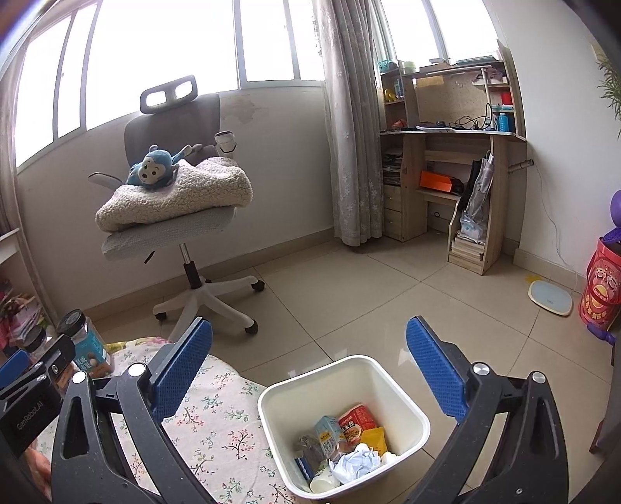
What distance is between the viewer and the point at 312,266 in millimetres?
1347

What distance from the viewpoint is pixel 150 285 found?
1.167 meters

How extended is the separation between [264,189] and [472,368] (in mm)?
1409

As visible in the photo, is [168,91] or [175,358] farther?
[168,91]

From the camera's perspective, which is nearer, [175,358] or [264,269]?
[175,358]

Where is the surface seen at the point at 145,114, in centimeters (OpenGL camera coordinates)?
(-82.0, 69.0, -82.5)

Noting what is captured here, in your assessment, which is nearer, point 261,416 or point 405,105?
point 261,416

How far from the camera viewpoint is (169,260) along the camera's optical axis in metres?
1.203

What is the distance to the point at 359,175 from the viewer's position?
4.228 feet

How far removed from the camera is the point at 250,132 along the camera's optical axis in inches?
47.90

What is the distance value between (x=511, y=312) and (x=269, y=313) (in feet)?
3.480

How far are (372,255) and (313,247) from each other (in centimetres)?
40.2

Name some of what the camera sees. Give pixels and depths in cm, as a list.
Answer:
- trash [345,445]: 35.5 cm
- folded fleece blanket [174,197]: 58.1 cm
- blue monkey plush [151,168]: 58.2 cm
- white bin [403,395]: 31.3 cm

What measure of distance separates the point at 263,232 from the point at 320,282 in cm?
50.3

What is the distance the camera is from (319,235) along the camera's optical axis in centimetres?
161.6

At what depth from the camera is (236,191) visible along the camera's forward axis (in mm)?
645

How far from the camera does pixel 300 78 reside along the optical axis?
1.247 meters

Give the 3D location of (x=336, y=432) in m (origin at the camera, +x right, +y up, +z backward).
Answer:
(0.054, -0.371, -0.390)
